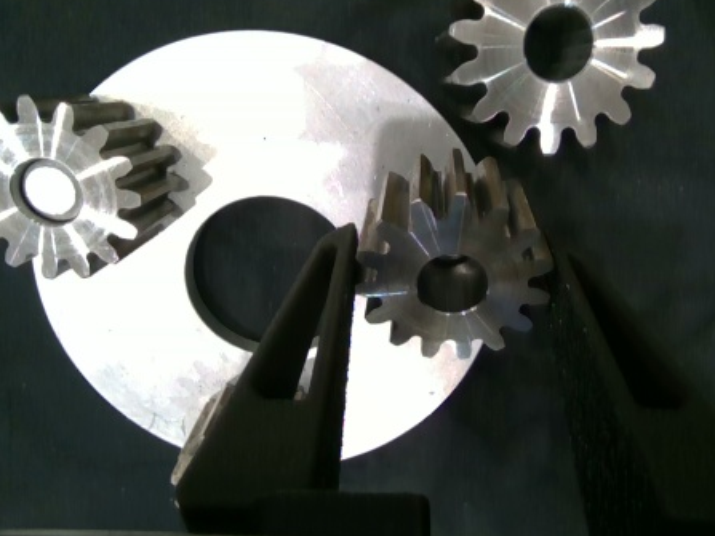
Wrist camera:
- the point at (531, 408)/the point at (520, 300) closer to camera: The point at (520, 300).
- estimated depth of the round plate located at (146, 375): 6.8 in.
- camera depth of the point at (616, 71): 4.5 in.
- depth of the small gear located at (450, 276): 4.4 in.
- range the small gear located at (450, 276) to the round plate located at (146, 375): 4.4 in.
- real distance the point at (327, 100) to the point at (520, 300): 2.8 in.
